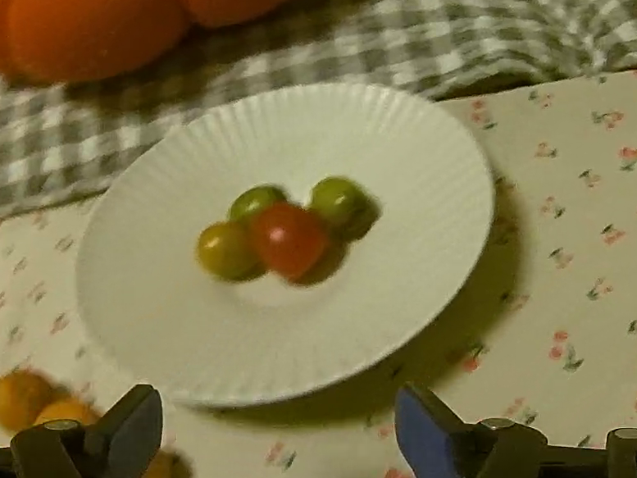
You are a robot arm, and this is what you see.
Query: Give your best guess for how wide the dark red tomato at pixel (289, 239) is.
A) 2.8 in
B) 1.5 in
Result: B
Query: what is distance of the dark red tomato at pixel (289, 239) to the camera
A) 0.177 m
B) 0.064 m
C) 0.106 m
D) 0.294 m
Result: D
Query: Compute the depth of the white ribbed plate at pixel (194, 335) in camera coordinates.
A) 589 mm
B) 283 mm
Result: B
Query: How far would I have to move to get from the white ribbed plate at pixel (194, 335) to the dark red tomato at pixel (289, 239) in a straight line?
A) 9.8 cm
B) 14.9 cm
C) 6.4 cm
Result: C
